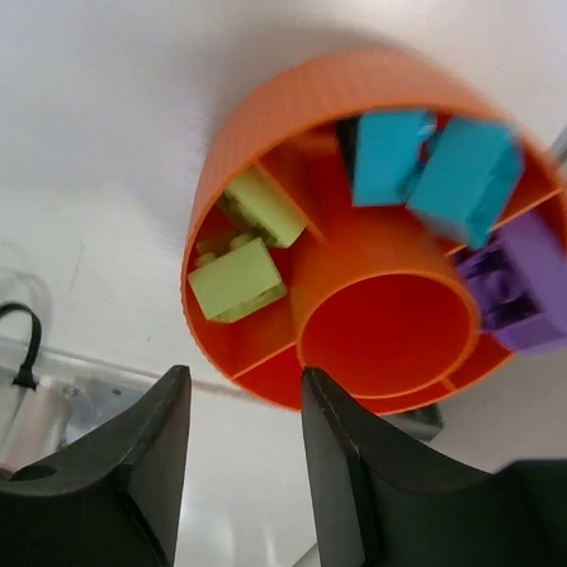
Would a gripper entering from the left border of the photo reach the orange container at 378,310 sooner than one entering from the right border? no
I want a half-size crop that includes the purple brick at 537,305. Which half do I discard, left or right? left
